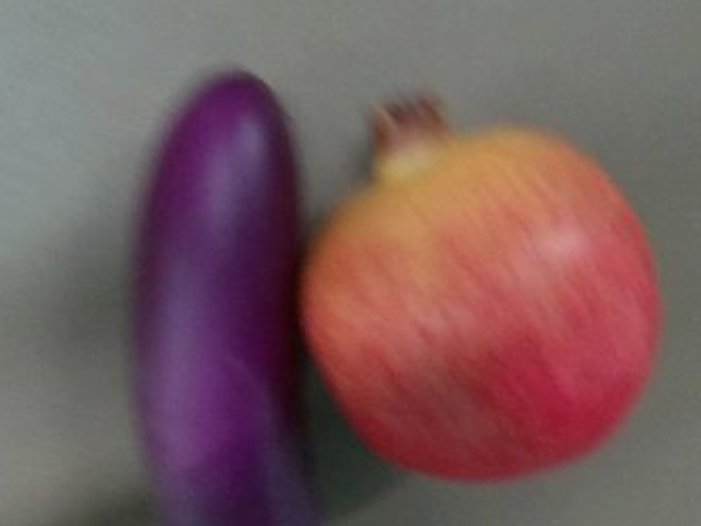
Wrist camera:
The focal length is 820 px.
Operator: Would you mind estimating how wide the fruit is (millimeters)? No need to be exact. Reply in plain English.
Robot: About 73 mm.
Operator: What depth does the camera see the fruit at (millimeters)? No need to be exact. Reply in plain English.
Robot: I'd say 155 mm.
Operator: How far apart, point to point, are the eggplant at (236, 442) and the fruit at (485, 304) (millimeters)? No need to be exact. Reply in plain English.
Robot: The distance is about 61 mm.
